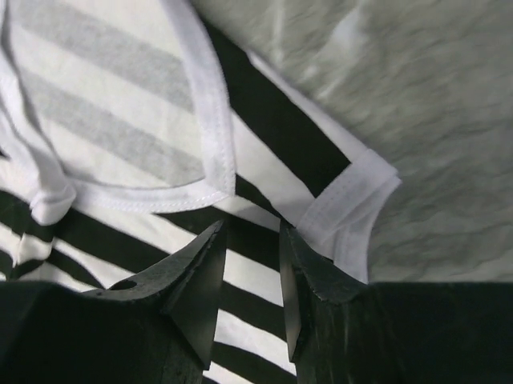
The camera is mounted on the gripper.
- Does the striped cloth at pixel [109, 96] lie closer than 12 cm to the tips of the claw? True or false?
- True
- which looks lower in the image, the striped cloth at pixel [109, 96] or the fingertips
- The fingertips
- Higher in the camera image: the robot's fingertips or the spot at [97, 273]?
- The robot's fingertips
